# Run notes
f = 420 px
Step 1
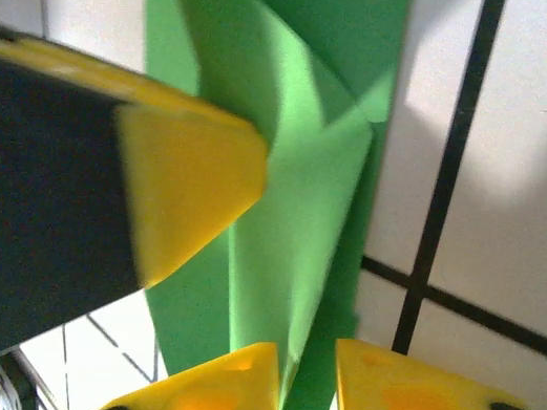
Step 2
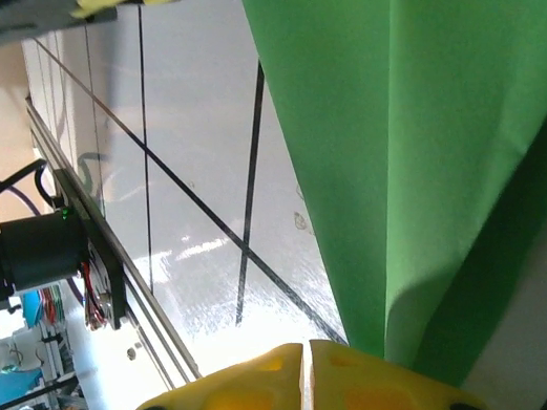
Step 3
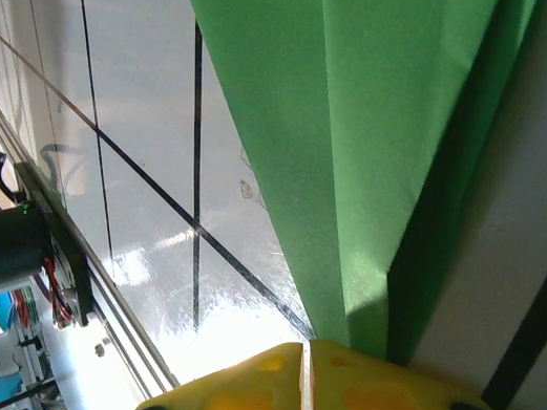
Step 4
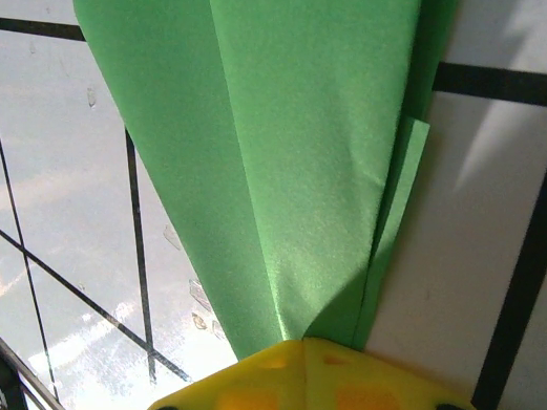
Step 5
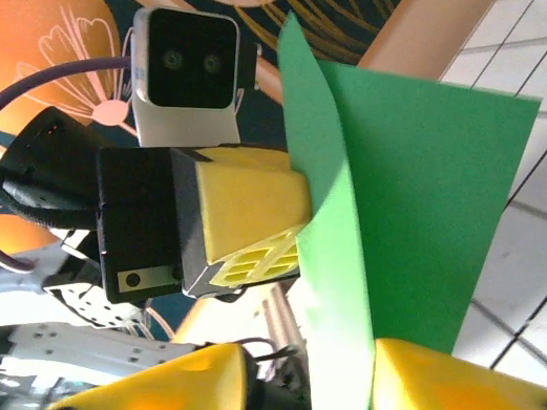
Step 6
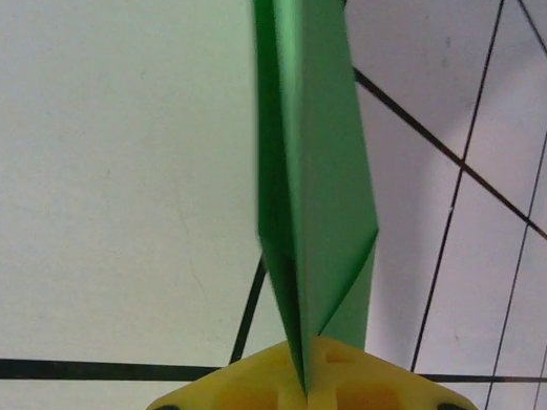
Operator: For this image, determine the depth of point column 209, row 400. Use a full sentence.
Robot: The distance from the camera to point column 209, row 400 is 0.067m.
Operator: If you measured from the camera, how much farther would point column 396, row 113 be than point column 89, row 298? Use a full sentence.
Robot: Relative to point column 89, row 298, point column 396, row 113 is further back by 0.063m.
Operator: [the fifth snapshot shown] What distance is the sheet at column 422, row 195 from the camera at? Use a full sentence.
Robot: The sheet at column 422, row 195 sits 0.107m from the camera.
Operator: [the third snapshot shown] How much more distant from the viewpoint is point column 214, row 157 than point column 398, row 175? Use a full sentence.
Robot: Point column 214, row 157 is more remote from the camera than point column 398, row 175 by 0.053m.
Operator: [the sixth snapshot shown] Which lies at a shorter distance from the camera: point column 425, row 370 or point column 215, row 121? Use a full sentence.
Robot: Of point column 425, row 370 and point column 215, row 121, the camera is closer to point column 215, row 121.
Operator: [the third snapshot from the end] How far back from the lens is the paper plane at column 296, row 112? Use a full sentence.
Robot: The depth at the paper plane at column 296, row 112 is 0.070m.
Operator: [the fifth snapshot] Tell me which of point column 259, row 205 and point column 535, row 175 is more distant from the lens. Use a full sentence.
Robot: Seen from the camera, of point column 259, row 205 and point column 535, row 175 the further one is point column 535, row 175.
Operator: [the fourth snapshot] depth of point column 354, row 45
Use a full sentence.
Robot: The depth at point column 354, row 45 is 0.061m.
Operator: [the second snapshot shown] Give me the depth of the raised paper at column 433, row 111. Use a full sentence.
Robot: The camera is separated from the raised paper at column 433, row 111 by 0.073m.
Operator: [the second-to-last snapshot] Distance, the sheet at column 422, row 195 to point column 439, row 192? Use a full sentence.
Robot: From the sheet at column 422, row 195 to point column 439, row 192 it is 0.004m.
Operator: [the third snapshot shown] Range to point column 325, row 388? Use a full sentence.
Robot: From the lens, point column 325, row 388 is about 0.068m away.
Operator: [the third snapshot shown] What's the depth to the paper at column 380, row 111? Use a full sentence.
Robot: The paper at column 380, row 111 is at a depth of 0.068m.
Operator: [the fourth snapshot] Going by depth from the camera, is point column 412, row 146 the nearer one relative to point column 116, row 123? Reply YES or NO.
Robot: YES
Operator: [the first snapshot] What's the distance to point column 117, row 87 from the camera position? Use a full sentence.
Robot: The picture puts point column 117, row 87 at a depth of 0.083m.
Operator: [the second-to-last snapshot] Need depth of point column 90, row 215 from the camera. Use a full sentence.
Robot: Measured from the camera, point column 90, row 215 is 0.232m away.
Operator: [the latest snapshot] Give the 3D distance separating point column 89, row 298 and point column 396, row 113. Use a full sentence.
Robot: The 3D distance between point column 89, row 298 and point column 396, row 113 comes to 0.119m.
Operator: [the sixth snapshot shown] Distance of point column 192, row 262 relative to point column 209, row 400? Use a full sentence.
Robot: The distance of point column 209, row 400 from point column 192, row 262 is about 0.043m.
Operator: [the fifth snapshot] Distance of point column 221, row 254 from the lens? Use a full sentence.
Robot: By my estimate, point column 221, row 254 is 0.127m from the camera.
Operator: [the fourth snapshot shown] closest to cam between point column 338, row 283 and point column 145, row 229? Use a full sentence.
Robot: Checking point column 338, row 283 against point column 145, row 229, the one with less depth is point column 338, row 283.
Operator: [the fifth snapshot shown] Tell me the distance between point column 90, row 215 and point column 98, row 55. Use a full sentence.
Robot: The distance separating point column 90, row 215 and point column 98, row 55 is roughly 0.510m.
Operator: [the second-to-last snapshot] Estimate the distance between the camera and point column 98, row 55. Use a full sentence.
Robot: The picture puts point column 98, row 55 at a depth of 0.651m.
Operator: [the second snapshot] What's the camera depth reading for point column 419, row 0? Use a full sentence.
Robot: In camera coordinates, point column 419, row 0 has a depth of 0.069m.
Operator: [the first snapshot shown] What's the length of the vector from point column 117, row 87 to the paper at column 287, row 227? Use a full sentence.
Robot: The 3D distance between point column 117, row 87 and the paper at column 287, row 227 comes to 0.052m.
